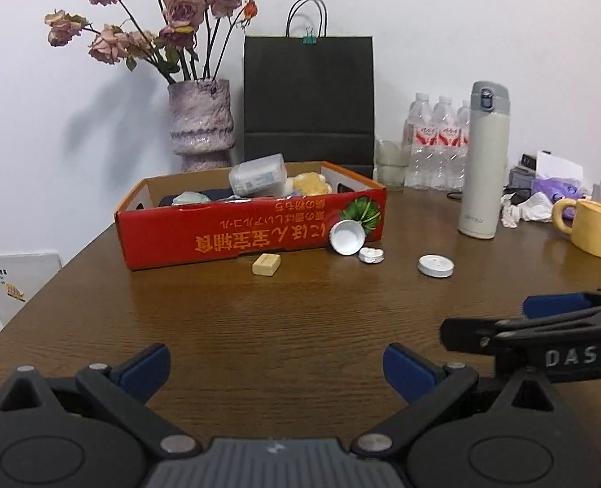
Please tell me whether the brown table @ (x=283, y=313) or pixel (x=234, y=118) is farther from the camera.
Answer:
pixel (x=234, y=118)
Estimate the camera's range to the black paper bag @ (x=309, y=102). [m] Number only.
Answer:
0.598
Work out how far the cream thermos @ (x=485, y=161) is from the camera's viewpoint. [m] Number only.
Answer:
0.412
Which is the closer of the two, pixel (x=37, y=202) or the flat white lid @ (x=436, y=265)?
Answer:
flat white lid @ (x=436, y=265)
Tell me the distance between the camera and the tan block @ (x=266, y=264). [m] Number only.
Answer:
0.348
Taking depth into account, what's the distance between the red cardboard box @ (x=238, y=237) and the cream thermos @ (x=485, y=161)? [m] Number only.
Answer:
0.351
